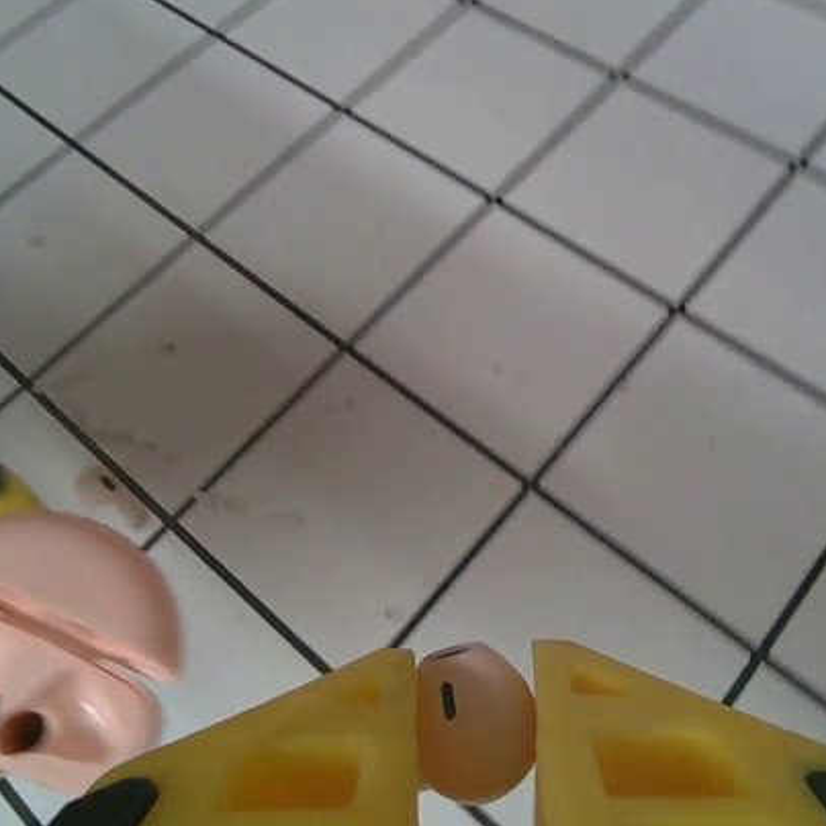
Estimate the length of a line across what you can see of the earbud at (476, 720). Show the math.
Actual size ≈ 1.6 cm
Edge pixels: (476, 645), (476, 802)
Size in the image = 802 − 645 = 157 px
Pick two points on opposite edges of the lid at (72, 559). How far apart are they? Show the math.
Actual size ≈ 1.8 cm
Edge pixels: (43, 624), (91, 520)
Size in the image = √((91 − 43)² + (624 − 520)²) = 115 px
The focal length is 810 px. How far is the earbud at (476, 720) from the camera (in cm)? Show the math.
Depth = focal length × actual size ÷ size in the image = 810 × 1.6 ÷ 157 = 8.3 cm
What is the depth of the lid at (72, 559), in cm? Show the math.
Depth = focal length × actual size ÷ size in the image = 810 × 1.8 ÷ 115 = 12.7 cm
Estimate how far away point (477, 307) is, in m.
0.349
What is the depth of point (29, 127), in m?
0.424
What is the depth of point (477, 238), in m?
0.366
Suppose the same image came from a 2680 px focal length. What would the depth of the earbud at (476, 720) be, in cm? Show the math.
Depth = focal length × actual size ÷ size in the image = 2680 × 1.6 ÷ 157 = 27.3 cm
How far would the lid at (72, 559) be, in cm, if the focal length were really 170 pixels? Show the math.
Depth = focal length × actual size ÷ size in the image = 170 × 1.8 ÷ 115 = 2.7 cm
